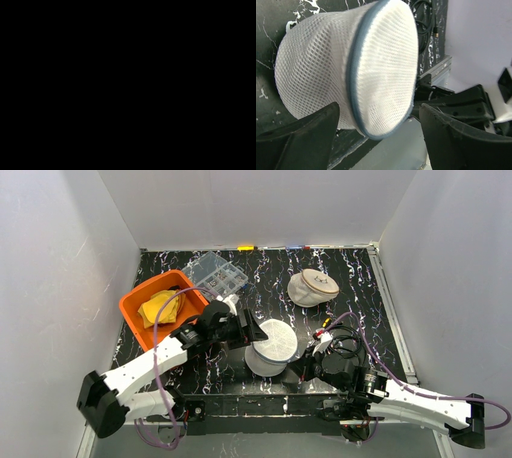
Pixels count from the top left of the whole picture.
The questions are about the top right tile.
> the bag seen at [351, 67] less than 0.08 meters from the end effector fingertips
(Y/N)
Y
